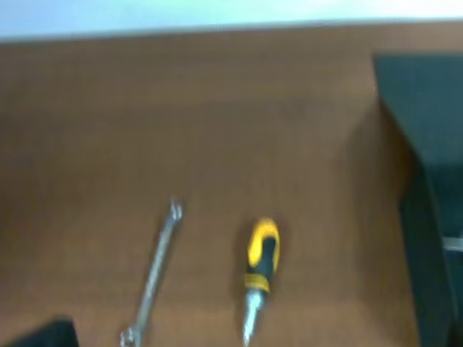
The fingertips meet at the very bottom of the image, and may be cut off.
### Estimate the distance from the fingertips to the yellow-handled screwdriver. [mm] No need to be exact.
296 mm

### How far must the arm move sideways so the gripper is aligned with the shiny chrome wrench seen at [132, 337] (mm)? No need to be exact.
Left by 126 mm

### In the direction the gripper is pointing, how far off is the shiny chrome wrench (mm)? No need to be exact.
205 mm

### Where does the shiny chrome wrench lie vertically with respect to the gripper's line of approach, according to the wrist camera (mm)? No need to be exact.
Down by 211 mm

